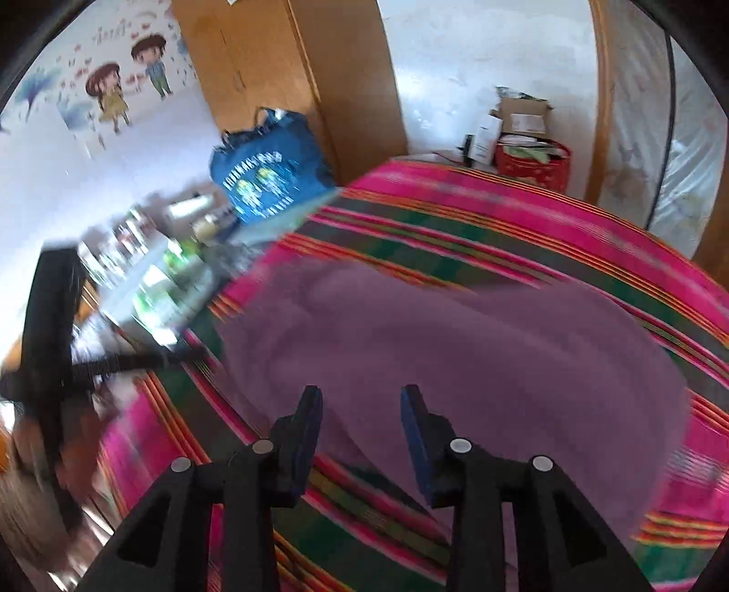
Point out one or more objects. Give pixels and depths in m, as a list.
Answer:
- red tin [533,166]: 0.735 m

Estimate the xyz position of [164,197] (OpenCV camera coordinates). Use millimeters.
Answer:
(-1061, -662, 1127)

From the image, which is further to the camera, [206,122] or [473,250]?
[206,122]

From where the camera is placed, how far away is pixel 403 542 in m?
0.143

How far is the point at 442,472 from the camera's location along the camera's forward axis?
0.218 ft

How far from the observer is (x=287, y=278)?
0.918ft

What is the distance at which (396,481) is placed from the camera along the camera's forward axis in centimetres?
16.4

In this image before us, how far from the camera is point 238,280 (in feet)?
1.159

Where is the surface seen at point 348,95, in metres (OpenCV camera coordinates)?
(-0.050, -0.886, 0.840)

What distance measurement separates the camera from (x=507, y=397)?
16.8 centimetres

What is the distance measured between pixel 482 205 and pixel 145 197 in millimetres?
1548

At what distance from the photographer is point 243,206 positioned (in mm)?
667

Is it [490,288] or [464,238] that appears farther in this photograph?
[464,238]

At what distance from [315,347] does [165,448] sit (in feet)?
0.666

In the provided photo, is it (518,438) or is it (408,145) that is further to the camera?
(408,145)

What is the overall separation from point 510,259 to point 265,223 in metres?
0.629

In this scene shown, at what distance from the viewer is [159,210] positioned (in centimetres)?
108.5

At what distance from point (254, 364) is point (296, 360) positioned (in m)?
0.039
